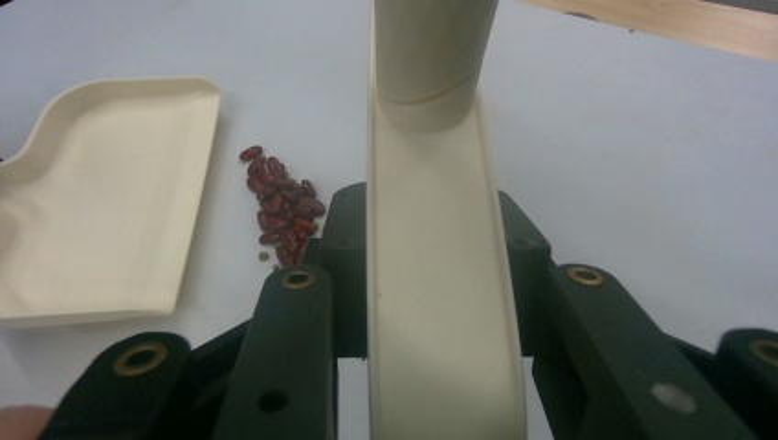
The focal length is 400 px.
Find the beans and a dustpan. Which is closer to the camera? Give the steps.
Beans: pixel (283, 215), depth ≈ 23.8 cm
Dustpan: pixel (100, 184), depth ≈ 26.3 cm
Comparison: 23.8 < 26.3
Closer: beans
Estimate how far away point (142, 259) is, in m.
0.23
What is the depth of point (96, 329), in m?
0.21
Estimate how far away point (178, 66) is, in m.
0.34
